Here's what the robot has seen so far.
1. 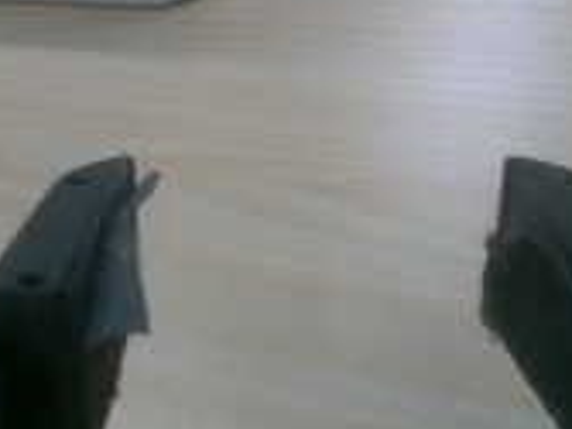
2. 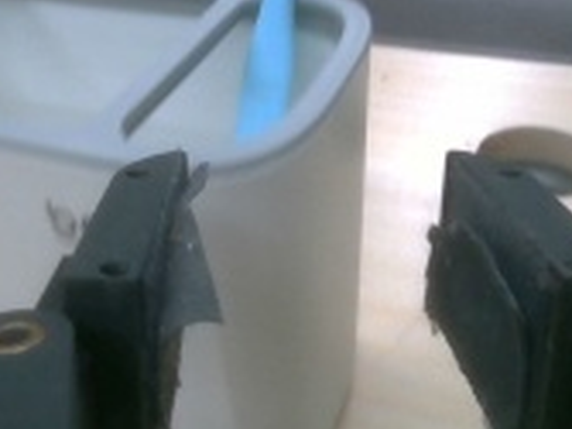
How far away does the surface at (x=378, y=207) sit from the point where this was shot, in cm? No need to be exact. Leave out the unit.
29
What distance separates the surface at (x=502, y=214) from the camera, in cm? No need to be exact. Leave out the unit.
9
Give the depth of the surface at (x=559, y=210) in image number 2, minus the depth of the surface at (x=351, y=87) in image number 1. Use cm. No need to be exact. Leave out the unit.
-14
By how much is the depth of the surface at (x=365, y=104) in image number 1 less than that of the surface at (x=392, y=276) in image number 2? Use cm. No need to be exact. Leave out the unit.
4
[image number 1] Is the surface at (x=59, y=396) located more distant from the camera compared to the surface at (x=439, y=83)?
No.
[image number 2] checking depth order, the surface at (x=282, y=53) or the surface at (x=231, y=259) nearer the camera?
surface at (x=231, y=259)
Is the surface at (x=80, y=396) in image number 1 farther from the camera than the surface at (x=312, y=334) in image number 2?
No.
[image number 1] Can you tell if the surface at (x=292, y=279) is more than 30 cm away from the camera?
No.
